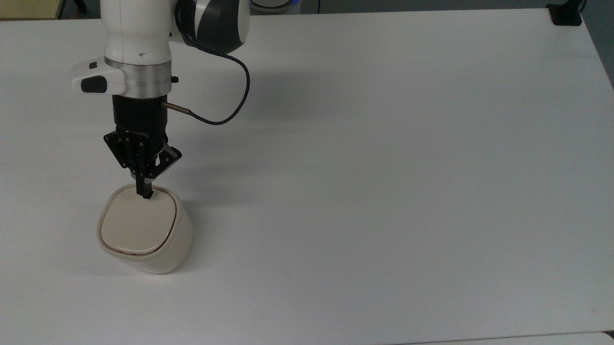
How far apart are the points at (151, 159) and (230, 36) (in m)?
0.226
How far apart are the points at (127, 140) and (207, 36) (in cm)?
19.7
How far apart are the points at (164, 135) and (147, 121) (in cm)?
4.2
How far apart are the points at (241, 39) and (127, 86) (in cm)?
17.6
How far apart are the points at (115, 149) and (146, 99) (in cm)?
11.2
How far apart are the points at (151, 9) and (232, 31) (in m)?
0.118
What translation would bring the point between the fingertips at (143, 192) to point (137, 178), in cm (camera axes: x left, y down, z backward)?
0.0, -2.3, 2.4
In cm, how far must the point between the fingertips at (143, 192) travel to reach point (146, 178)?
3.9
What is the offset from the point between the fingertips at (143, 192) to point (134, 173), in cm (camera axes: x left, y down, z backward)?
0.3, -3.2, 2.9
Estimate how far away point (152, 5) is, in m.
0.528
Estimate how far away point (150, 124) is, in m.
0.612
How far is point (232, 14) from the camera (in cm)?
59.8
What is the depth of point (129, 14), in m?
0.523
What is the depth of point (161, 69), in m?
0.579
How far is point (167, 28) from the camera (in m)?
0.563
